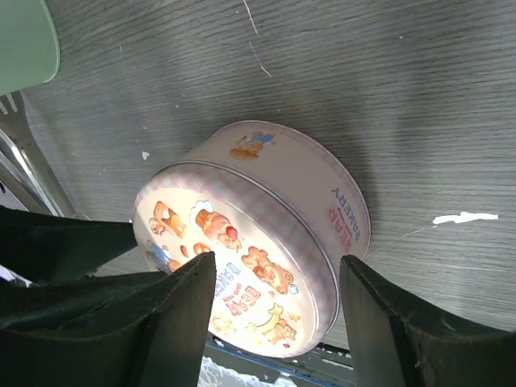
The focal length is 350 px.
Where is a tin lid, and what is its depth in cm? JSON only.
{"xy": [275, 304], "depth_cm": 18.8}
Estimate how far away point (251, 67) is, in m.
0.192
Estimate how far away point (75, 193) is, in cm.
38.7
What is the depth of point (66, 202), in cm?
40.4
